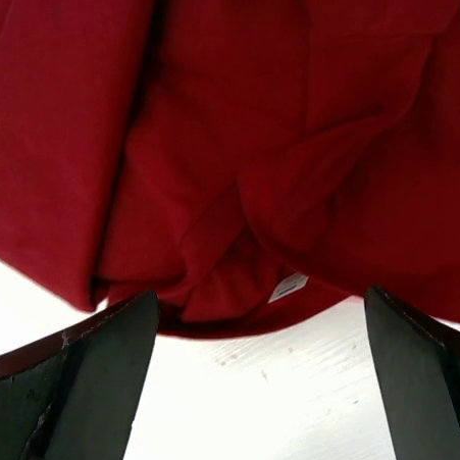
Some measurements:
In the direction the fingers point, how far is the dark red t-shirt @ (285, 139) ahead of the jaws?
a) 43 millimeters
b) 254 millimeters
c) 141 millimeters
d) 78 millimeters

d

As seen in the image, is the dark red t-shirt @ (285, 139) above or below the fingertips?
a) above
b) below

a

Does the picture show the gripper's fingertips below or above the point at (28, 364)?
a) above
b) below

a

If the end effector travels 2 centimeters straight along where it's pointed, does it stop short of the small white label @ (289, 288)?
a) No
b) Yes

b

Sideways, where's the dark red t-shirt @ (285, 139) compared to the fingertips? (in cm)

right by 1.0 centimeters

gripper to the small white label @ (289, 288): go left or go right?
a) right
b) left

a

